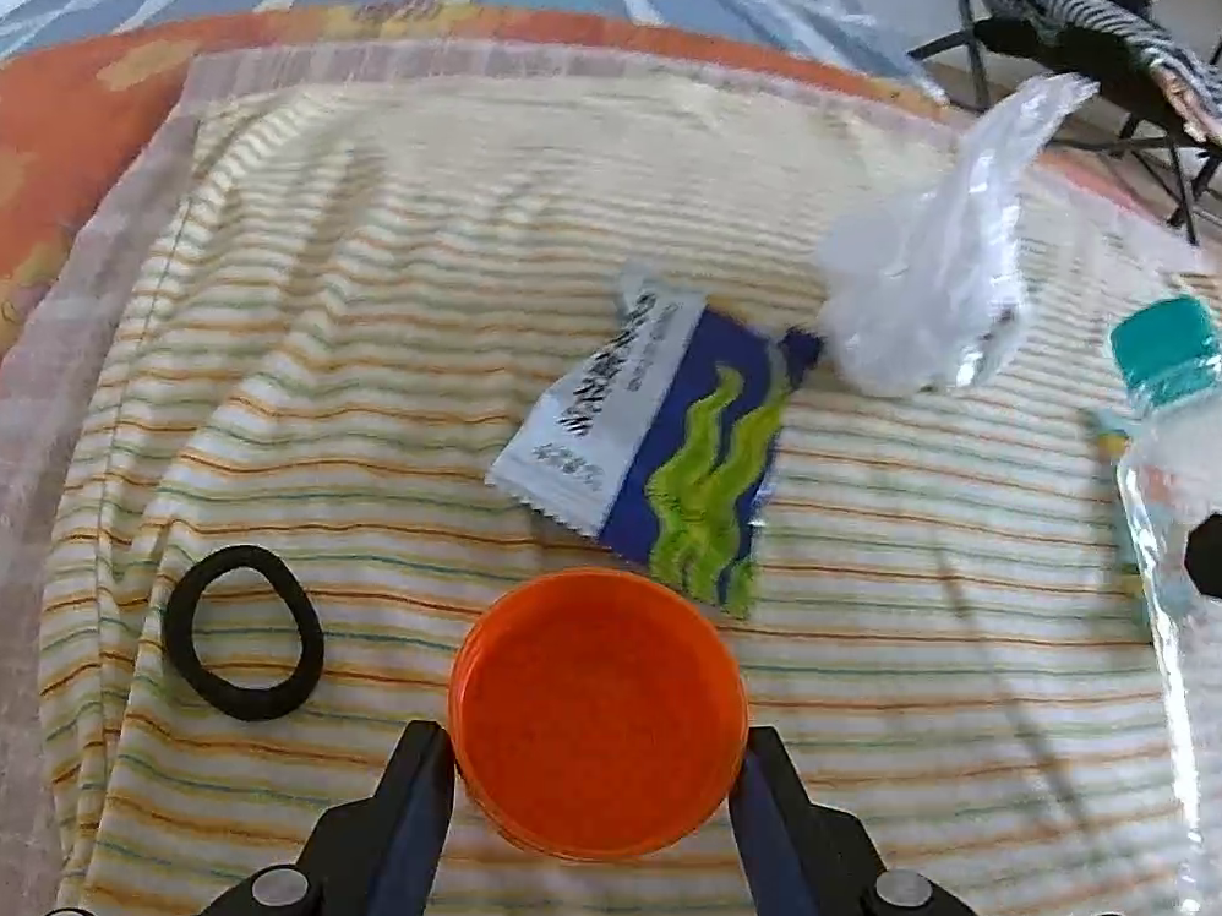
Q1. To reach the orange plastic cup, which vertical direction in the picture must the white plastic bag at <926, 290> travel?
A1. down

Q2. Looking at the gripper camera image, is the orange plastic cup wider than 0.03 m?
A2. yes

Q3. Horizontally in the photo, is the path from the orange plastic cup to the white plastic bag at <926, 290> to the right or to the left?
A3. right

